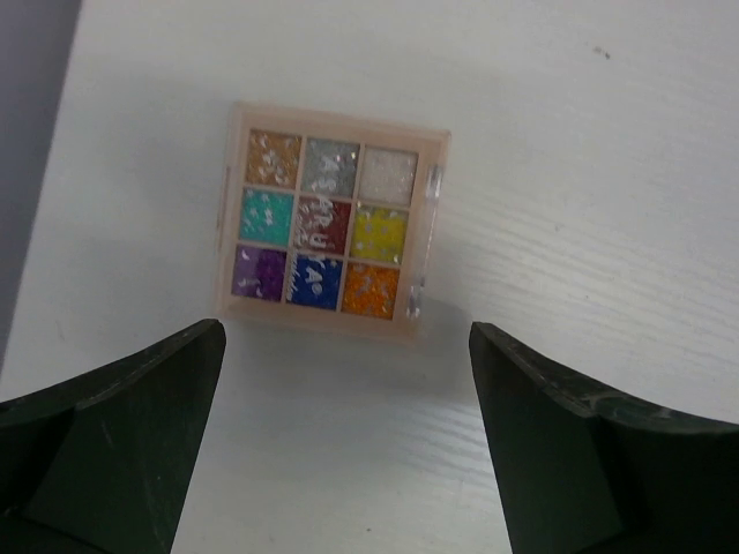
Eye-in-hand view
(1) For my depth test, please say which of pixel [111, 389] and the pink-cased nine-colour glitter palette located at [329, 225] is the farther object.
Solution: the pink-cased nine-colour glitter palette located at [329, 225]
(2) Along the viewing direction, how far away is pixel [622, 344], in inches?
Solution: about 6.2 inches
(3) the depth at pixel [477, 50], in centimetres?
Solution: about 14.8 centimetres
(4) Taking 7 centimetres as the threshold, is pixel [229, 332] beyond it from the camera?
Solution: yep
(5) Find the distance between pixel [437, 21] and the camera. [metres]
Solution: about 0.148 metres
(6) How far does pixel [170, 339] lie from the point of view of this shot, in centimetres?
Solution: about 12.2 centimetres
